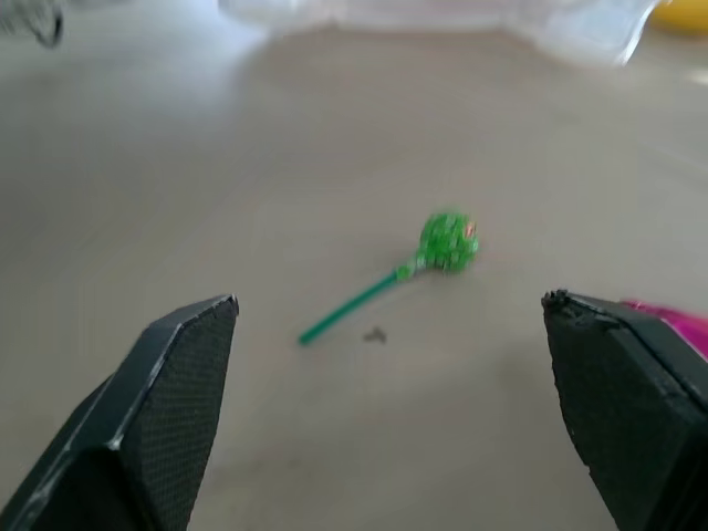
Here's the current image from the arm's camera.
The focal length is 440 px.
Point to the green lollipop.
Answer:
(447,239)
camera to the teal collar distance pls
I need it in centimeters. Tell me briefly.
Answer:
I'd need a view that shows the teal collar, and this one doesn't.
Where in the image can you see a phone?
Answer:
I can't spot any phone.
